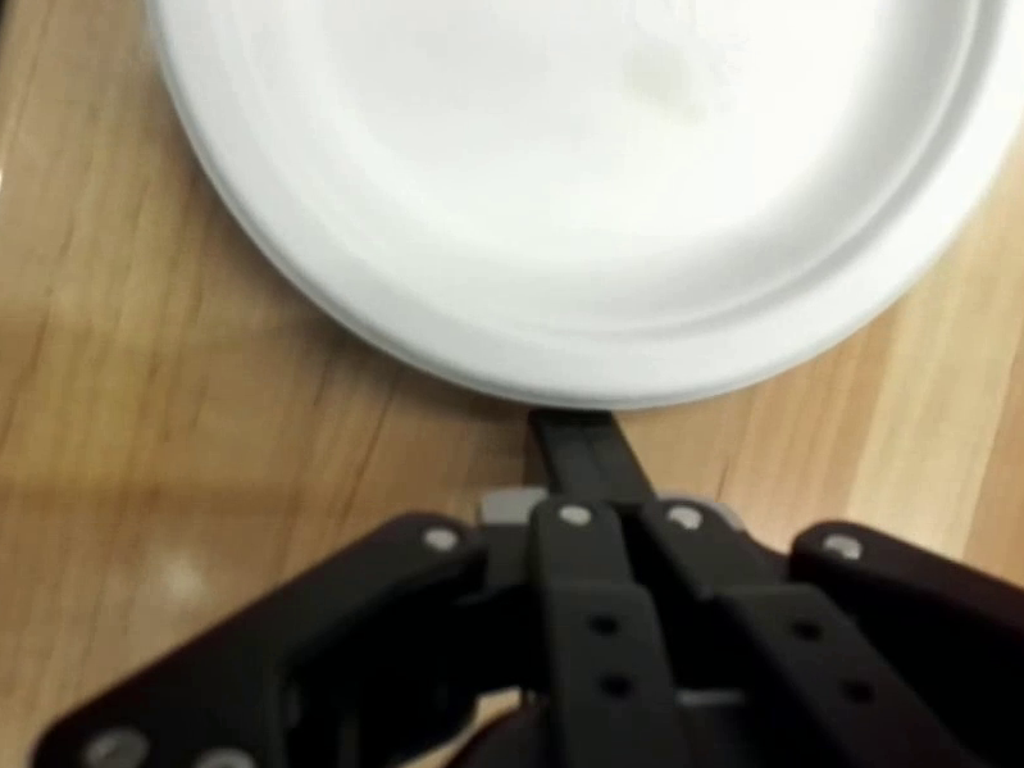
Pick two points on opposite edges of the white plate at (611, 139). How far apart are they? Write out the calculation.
Real span ≈ 13.8 cm
Edge pixels: (198, 158), (1004, 158)
Span in pixels = 1004 - 198 = 806 px
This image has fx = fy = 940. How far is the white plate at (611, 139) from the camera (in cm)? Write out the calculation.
Distance from the camera = focal length * real span / span in pixels = 940 * 13.8 / 806 = 16.1 cm
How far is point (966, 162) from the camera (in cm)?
16.1
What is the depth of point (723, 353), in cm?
15.9
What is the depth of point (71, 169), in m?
0.168
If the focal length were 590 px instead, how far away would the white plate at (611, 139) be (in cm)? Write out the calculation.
Distance from the camera = focal length * real span / span in pixels = 590 * 13.8 / 806 = 10.1 cm
